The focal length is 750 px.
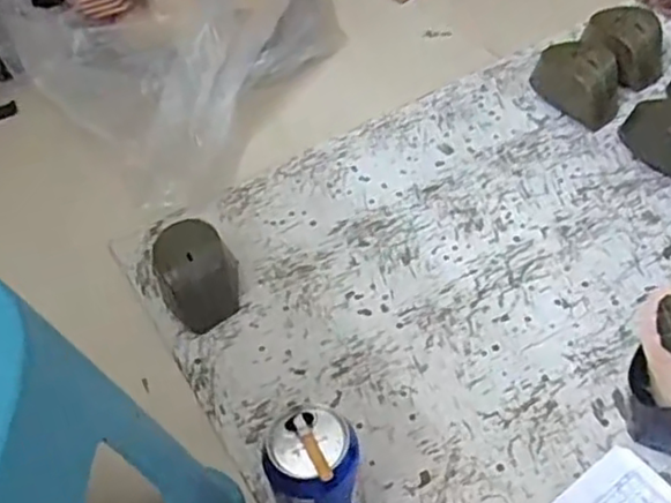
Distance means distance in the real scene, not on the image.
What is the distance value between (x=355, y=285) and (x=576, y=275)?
0.210 metres

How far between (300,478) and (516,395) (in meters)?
0.232

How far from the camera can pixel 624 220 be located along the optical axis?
0.740 meters

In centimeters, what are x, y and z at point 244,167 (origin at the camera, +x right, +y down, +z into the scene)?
(-10.1, -9.3, 83.4)

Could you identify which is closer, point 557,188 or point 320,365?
point 320,365

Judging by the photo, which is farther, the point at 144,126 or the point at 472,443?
the point at 144,126

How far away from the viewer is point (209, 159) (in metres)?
0.811

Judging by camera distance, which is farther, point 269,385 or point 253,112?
point 253,112

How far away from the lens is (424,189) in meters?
0.795

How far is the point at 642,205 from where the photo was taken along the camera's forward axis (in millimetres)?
749

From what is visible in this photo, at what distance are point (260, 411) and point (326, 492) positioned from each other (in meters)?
0.170

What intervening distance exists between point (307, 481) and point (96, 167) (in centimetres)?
47.1

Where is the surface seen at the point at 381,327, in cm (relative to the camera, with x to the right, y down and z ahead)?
(4.2, 6.9, 68.2)

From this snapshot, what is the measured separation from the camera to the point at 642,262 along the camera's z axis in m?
0.705

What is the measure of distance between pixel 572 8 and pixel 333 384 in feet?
2.157

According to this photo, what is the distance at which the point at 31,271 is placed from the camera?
0.763m

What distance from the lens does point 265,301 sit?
71.2 centimetres

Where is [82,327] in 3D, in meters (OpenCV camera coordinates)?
(-0.240, 0.072, 0.715)

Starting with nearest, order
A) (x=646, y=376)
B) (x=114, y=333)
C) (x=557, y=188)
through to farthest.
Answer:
(x=646, y=376)
(x=114, y=333)
(x=557, y=188)

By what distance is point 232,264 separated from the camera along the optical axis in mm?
715

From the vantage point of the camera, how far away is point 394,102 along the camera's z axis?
2.958 ft

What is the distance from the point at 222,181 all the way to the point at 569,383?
16.35 inches

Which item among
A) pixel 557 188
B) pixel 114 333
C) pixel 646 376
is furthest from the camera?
pixel 557 188
